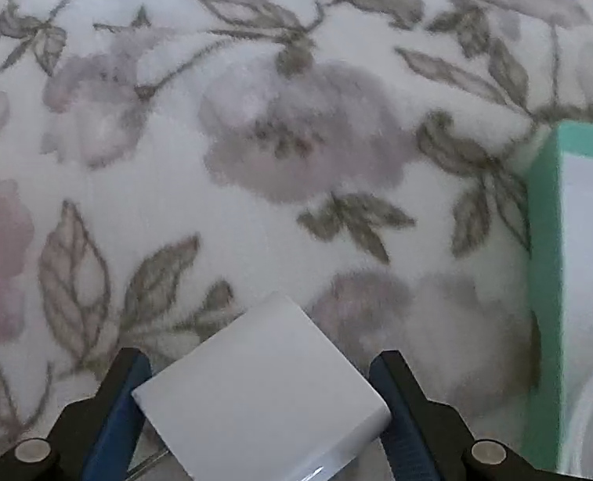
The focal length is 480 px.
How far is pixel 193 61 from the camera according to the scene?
0.171 m

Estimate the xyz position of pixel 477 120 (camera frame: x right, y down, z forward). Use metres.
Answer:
(0.064, -0.042, 0.157)

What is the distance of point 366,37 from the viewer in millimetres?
191

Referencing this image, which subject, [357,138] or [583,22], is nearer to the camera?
[357,138]

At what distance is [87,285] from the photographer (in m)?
0.143

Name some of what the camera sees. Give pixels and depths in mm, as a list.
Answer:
- floral fleece blanket [168,119]: 172 mm
- white USB wall charger [270,424]: 90 mm
- teal-rimmed white box [548,260]: 123 mm

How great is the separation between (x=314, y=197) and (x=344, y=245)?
1.9 centimetres

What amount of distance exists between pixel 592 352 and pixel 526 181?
2.50 inches

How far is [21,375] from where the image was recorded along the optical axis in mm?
128

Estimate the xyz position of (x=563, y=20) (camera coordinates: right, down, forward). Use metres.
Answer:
(0.137, -0.109, 0.198)

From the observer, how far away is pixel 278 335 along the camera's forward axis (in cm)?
9.9

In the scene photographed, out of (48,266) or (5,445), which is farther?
(48,266)

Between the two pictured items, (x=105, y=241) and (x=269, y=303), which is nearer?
(x=269, y=303)

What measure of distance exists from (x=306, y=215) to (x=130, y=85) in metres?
0.092

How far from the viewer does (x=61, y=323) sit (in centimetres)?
13.7

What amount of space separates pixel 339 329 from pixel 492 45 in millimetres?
142

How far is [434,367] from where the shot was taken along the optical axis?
131mm

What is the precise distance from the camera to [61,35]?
196 mm
